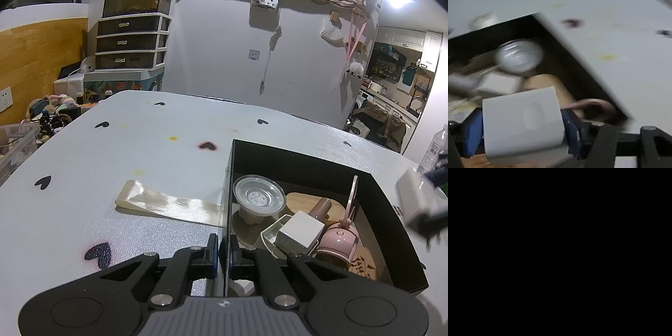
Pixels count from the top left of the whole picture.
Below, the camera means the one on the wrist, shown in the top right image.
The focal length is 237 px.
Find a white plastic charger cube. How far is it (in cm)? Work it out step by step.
Pixel: (522, 122)
Opposite edges: (484, 137), (563, 123)
Size in pixels = sqrt((563 - 484)**2 + (137 - 123)**2) = 80 px
Actual size ~ 4.2 cm
Distance = focal length * actual size / size in pixels = 237 * 4.2 / 80 = 12.4 cm
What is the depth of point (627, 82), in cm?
32.7
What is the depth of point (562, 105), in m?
0.27
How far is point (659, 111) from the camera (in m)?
0.29
